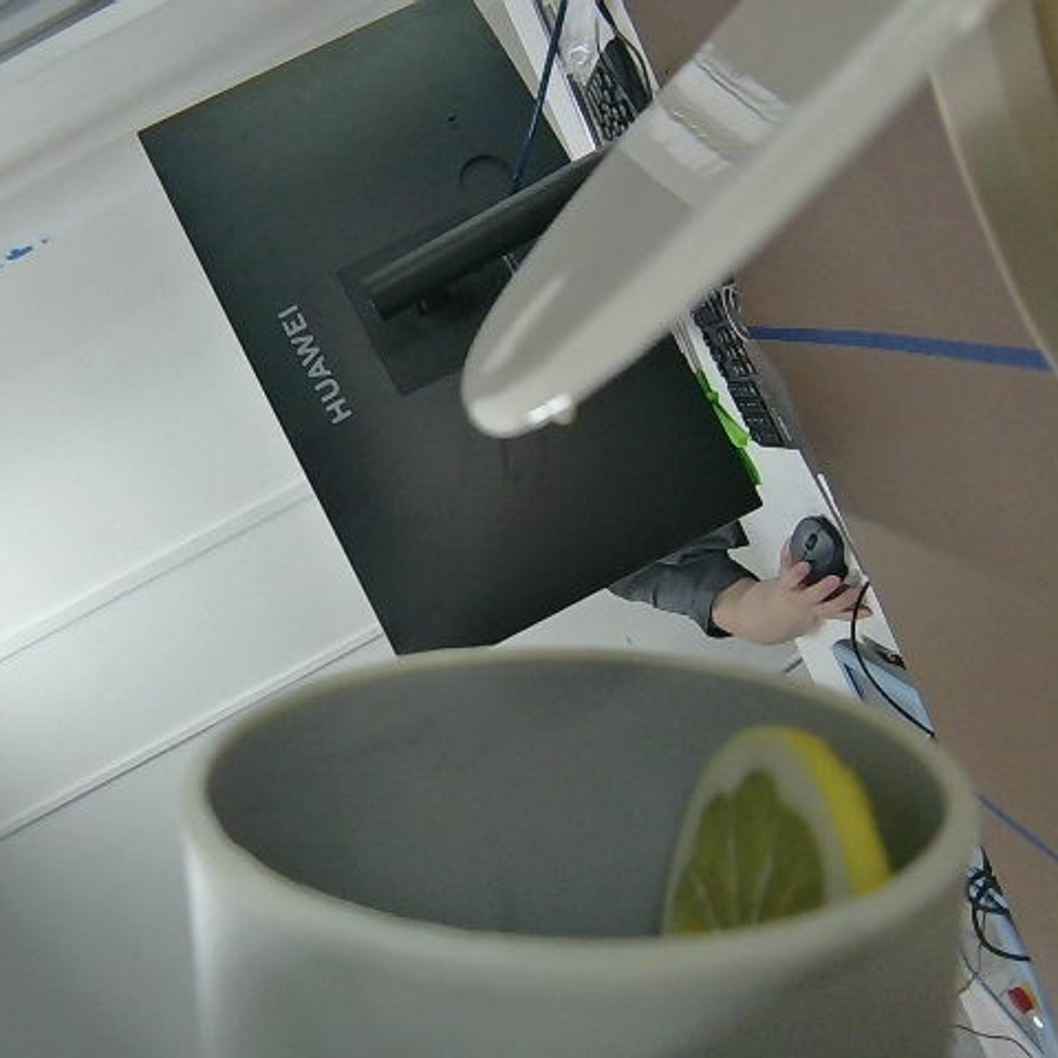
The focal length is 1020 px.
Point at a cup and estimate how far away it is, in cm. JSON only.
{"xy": [430, 836], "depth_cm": 15.5}
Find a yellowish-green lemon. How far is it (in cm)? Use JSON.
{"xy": [779, 836], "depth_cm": 13.0}
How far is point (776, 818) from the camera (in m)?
0.132
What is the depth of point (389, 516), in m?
0.809
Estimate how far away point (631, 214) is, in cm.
12.1
